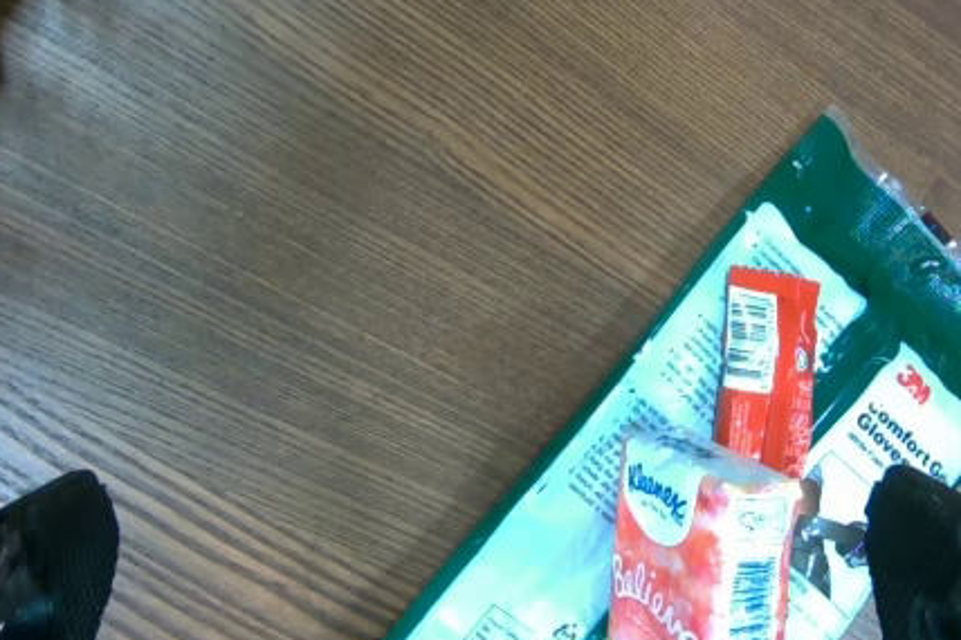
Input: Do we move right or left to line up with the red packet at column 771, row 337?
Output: Right
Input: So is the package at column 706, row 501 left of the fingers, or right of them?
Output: Right
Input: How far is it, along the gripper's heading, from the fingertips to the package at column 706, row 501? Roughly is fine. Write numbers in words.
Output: Seven centimetres
